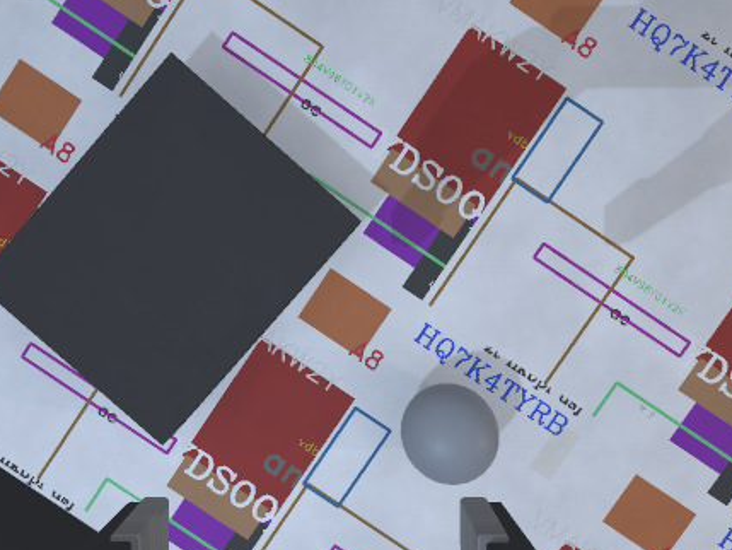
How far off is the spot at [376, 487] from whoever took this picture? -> Approximately 12.3 inches
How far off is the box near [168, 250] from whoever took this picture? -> Approximately 10.4 inches
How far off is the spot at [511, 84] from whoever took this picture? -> Approximately 11.9 inches
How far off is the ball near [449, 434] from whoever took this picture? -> Approximately 10.2 inches
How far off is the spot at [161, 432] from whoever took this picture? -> Approximately 10.6 inches
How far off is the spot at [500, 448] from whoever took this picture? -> Approximately 12.4 inches
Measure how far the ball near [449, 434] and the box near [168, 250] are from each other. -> Approximately 7.0 inches
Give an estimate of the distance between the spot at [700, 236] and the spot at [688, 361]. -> Approximately 3.0 inches
